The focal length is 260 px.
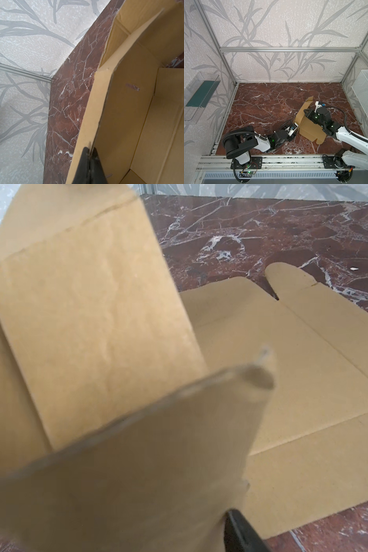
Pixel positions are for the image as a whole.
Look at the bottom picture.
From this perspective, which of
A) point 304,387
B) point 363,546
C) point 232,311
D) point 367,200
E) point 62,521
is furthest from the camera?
point 367,200

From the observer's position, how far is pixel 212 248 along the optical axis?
16.40 inches

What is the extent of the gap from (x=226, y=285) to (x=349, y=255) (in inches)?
6.03

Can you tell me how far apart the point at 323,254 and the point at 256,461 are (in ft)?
0.957

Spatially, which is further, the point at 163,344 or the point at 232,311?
the point at 232,311

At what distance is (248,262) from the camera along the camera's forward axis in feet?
1.217

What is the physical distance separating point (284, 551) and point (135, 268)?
6.15 inches

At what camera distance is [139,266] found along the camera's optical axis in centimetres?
7.1

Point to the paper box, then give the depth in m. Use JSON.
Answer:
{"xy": [331, 405], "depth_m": 0.203}

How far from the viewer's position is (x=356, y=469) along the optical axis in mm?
173

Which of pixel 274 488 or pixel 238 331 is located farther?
pixel 238 331

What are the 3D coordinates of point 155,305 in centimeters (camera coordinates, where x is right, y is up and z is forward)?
(-0.8, 1.6, 7.5)

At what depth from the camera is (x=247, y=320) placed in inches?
11.11

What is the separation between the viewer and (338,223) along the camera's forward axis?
412 mm

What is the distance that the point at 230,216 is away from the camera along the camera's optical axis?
19.41 inches

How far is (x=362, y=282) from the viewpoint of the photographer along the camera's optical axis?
0.307 m

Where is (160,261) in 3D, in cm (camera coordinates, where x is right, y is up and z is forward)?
(-0.7, 2.7, 7.3)

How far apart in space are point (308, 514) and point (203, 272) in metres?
0.291
